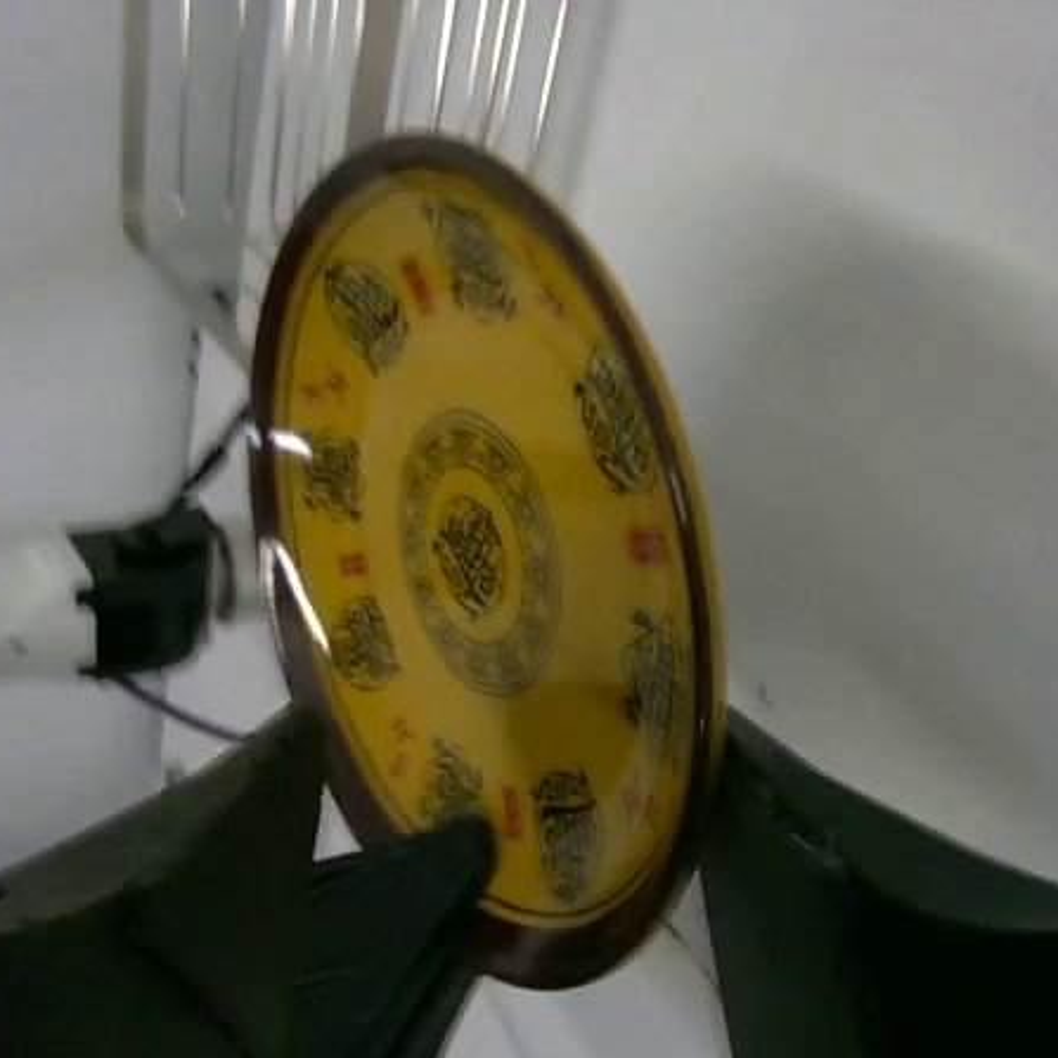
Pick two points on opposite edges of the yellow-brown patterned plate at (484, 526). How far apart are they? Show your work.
True size: about 13.6 cm
Edges: (381, 142), (590, 977)
Size in the image = sqrt((590 - 381)^2 + (977 - 142)^2) = 861 px
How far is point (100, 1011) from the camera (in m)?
0.065
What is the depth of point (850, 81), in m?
0.272
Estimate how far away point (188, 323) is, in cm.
81.4
